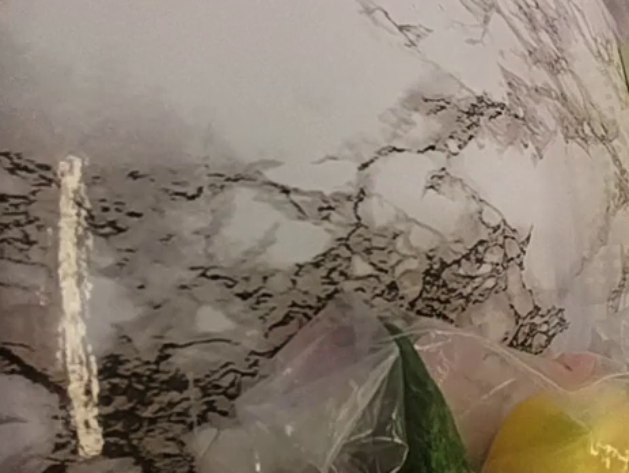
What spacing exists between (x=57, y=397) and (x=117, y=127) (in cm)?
4.8

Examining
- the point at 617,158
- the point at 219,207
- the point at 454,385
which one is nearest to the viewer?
the point at 219,207

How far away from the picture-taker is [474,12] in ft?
0.561

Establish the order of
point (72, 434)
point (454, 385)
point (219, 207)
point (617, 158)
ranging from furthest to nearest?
1. point (617, 158)
2. point (454, 385)
3. point (219, 207)
4. point (72, 434)

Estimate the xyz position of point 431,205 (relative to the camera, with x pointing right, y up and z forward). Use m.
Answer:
(0.035, 0.009, 0.133)

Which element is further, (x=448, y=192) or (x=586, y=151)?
(x=586, y=151)

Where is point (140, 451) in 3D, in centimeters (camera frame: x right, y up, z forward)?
(-3.2, -3.8, 7.2)

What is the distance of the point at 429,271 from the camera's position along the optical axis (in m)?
0.128

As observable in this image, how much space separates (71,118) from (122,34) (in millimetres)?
21

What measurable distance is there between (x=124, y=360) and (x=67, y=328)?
0.012m

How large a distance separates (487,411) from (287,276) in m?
0.069

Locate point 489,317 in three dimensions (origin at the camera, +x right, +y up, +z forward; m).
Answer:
(0.060, -0.027, 0.146)

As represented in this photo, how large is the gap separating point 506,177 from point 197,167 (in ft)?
0.409

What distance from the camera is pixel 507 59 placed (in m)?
0.184

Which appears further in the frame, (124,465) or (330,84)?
(330,84)

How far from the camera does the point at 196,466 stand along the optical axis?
0.256ft

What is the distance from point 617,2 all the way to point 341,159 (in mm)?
519

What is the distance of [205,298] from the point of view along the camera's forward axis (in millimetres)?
85

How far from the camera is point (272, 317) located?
0.309 feet

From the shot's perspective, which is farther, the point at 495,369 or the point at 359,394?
the point at 495,369

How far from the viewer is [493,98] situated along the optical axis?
0.169 m

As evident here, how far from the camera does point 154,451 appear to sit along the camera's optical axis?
0.242ft

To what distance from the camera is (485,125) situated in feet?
0.529
